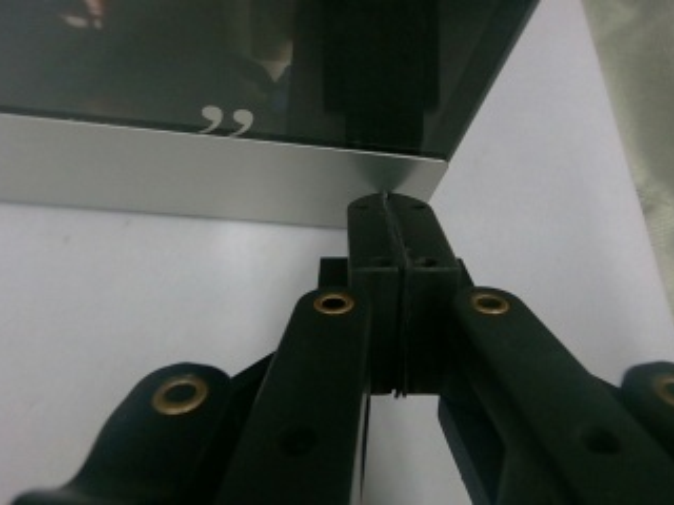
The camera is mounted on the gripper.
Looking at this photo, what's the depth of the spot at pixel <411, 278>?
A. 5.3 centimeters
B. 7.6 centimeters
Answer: B
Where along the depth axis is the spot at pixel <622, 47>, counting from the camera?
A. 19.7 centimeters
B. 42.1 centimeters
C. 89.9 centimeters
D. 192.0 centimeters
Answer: A
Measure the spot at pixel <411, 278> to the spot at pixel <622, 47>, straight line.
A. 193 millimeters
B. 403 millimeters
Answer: A
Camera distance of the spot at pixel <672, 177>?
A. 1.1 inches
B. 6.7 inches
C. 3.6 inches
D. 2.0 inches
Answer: B
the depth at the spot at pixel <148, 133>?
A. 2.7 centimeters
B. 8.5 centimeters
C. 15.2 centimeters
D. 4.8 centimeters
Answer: B
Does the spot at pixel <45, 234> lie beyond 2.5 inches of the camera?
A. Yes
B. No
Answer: A
